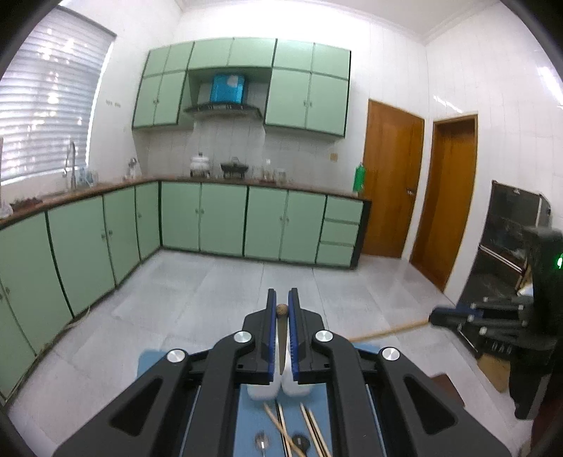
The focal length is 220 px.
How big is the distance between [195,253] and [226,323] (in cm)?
114.6

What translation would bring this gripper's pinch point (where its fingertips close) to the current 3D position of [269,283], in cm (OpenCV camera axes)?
(-10.0, 34.7, 170.4)

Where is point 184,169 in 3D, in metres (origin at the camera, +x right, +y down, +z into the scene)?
(-1.184, -0.850, 2.368)

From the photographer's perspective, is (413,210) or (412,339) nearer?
(412,339)

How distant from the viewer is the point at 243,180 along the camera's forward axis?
2.022 meters

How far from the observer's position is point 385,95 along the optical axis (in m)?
2.072

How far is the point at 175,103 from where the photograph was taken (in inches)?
67.89

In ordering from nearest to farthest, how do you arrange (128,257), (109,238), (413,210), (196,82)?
(109,238), (128,257), (196,82), (413,210)

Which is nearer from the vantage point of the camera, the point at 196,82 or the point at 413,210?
the point at 196,82

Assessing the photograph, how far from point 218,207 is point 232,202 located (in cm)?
14.8

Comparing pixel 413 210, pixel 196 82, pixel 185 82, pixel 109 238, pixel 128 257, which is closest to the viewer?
pixel 109 238

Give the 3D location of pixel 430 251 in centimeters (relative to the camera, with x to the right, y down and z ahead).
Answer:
(195.6, 16.6, 233.3)

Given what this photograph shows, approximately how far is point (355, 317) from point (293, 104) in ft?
6.341

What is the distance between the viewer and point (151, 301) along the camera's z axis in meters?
1.306

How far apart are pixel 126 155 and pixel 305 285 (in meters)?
2.390

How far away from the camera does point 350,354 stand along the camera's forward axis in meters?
0.070

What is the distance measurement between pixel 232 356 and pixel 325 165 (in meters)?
2.543

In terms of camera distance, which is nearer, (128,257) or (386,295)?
(128,257)

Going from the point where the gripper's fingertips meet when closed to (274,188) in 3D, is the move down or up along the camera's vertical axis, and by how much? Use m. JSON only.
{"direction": "up", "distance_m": 0.498}

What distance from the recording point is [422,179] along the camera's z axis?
7.749 feet

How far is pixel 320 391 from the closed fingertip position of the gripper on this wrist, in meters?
0.413

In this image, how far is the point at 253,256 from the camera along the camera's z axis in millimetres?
2162

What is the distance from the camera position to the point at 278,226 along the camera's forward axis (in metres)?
2.061

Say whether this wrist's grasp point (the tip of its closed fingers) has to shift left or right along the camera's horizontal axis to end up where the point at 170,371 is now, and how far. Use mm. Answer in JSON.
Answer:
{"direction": "left", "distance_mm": 38}

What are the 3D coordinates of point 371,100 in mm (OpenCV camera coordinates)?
(1122, -1721, 2103)

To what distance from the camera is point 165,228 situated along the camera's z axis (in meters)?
2.061

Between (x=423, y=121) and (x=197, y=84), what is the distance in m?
2.959
